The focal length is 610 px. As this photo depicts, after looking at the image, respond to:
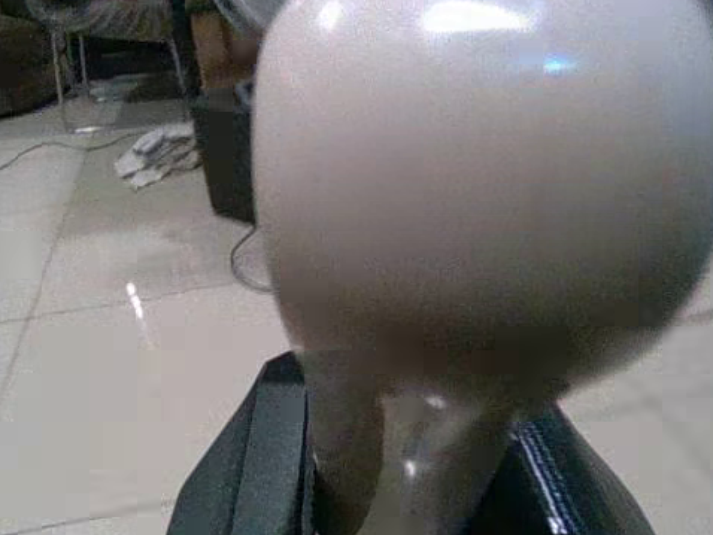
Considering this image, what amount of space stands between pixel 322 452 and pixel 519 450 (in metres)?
0.02

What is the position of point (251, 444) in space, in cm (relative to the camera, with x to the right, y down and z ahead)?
(-1.2, 2.1, 6.9)

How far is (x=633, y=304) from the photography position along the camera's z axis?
0.189ft

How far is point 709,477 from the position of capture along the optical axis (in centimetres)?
82.9

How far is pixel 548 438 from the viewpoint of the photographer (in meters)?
0.07

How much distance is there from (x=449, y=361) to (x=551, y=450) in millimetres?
23

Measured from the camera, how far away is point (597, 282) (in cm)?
5.6

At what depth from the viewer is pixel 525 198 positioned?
5.4 cm

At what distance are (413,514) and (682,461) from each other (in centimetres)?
93.5

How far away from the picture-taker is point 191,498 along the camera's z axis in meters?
0.07

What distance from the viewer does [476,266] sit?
0.06m

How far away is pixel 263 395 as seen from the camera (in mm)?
80

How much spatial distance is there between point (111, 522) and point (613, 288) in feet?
2.94

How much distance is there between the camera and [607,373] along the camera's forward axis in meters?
0.06

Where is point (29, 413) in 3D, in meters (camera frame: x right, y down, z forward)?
(-0.540, 0.241, 0.965)

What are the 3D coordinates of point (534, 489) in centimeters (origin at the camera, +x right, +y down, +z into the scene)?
(1.9, 2.4, 6.5)

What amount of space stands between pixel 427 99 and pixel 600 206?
1.8cm
